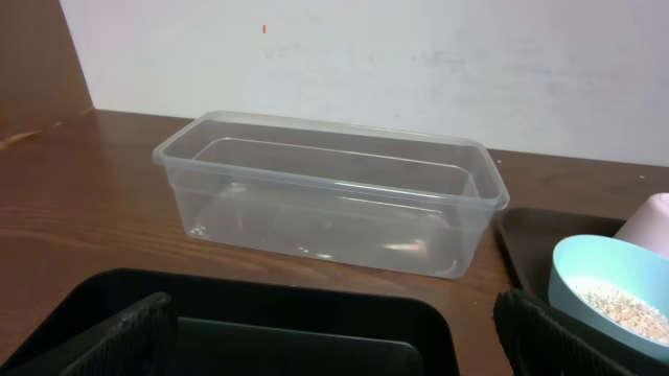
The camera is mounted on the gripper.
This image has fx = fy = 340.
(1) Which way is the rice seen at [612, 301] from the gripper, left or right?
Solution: right
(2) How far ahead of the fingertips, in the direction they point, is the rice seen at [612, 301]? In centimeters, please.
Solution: roughly 15.3 centimeters
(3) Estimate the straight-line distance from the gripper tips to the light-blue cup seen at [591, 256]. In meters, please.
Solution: roughly 0.328 meters
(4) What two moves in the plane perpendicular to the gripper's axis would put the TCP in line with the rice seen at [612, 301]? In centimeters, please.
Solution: 24.4 centimeters right / 14.8 centimeters down
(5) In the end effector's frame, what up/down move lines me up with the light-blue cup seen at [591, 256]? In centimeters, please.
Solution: 12.4 centimeters down
